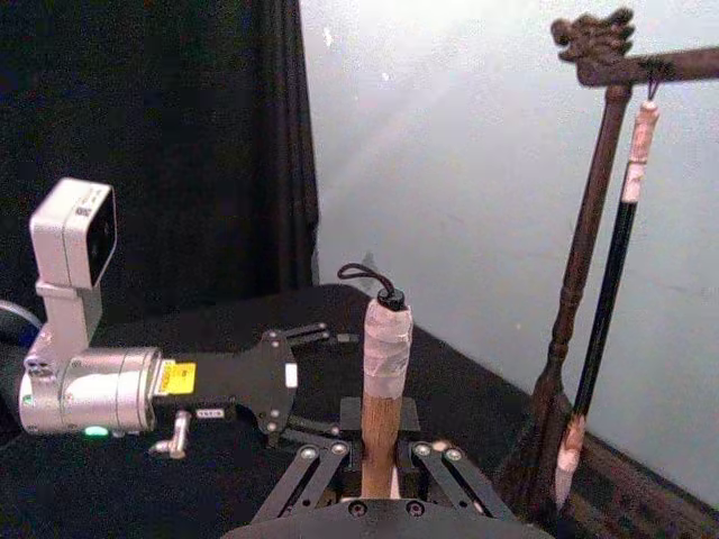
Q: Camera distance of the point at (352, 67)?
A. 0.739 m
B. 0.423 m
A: A
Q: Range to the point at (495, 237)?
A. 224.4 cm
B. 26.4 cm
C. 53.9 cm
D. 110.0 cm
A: C
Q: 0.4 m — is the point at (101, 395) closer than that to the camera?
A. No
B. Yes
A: B
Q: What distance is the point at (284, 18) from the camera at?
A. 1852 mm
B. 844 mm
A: B
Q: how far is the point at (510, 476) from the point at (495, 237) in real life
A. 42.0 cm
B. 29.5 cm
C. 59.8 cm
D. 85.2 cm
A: B
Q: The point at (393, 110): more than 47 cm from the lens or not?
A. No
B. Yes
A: B
